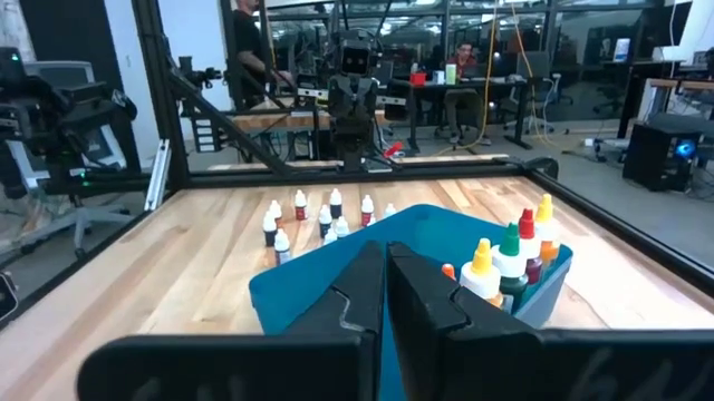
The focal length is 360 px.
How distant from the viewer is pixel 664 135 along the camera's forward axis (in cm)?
298.9

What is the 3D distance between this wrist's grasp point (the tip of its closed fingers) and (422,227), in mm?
360

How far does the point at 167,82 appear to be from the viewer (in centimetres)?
70.5

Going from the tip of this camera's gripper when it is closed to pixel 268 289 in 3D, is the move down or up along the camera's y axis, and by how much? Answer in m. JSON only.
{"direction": "down", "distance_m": 0.061}

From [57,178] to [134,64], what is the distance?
2.902 meters

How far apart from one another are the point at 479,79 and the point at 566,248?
12.043 feet

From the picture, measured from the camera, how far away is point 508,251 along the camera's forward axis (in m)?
0.273

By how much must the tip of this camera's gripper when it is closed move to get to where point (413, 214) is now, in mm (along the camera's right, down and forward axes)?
(61, -2, 342)

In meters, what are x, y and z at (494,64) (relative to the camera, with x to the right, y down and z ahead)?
(1.429, -1.405, 3.715)

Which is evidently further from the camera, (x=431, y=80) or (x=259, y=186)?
(x=431, y=80)

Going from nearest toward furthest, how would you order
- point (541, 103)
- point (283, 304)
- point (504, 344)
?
point (504, 344) < point (283, 304) < point (541, 103)

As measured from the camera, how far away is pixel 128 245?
0.532 meters

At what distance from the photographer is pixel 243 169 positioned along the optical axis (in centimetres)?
81.8

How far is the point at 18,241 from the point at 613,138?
17.961 ft

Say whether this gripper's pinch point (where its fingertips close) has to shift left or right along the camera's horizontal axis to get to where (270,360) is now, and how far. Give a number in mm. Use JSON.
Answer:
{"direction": "left", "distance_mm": 18}

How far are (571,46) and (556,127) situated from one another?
34.32 inches

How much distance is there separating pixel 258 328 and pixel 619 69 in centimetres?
489.0

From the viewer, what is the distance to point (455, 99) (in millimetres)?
3632

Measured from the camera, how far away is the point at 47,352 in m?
0.330

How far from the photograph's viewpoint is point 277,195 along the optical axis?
727 millimetres

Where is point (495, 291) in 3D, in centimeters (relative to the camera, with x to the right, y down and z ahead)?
(9.7, 6.3, 25.1)

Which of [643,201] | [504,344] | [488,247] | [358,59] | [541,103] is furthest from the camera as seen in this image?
[541,103]

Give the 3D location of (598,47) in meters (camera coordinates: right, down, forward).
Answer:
(2.610, -1.650, 3.863)

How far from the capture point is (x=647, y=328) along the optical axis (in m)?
0.329

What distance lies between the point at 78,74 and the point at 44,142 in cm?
214.4

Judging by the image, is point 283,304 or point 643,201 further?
point 643,201

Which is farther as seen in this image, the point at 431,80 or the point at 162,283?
the point at 431,80
